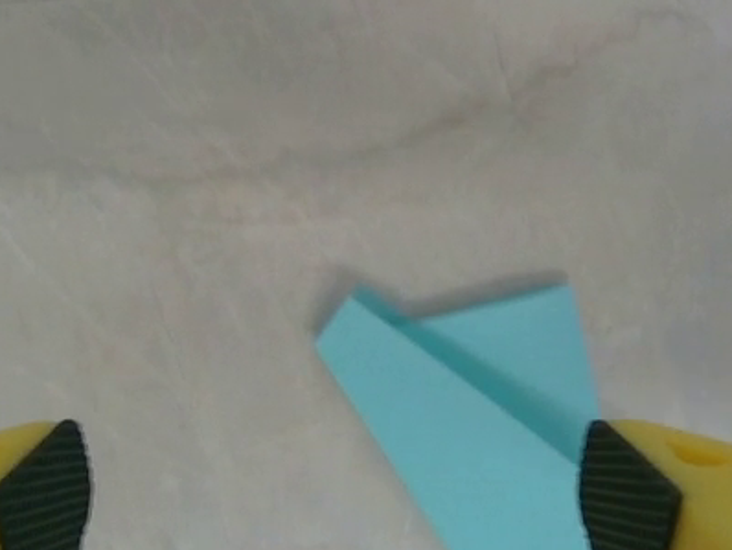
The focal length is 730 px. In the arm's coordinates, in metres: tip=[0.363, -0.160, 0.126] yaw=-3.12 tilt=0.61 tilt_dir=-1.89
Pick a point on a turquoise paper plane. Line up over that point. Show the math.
Turquoise paper plane: at (477, 400)
Where the gripper would land: (239, 362)
Offset right in the image ≈ 0.068 m
Offset up in the image ≈ -0.012 m
Image right, in the arm's axes = (cos(yaw), sin(yaw)) = (cos(-3.12), sin(-3.12)) = (-1.000, -0.022)
Image up, in the arm's axes = (-sin(yaw), cos(yaw)) = (0.022, -1.000)
Move = offset right × image right + offset up × image up = 0.068 × (-1.000, -0.022) + (-0.012) × (0.022, -1.000) = (-0.068, 0.011) m
New position = tip + move = (0.363, -0.160) + (-0.068, 0.011) = (0.295, -0.149) m
Distance to move = √((-0.068)² + 0.011²) = 0.069 m
Already lined up (within 0.02 m)? 0.069 ≥ 0.02, so no
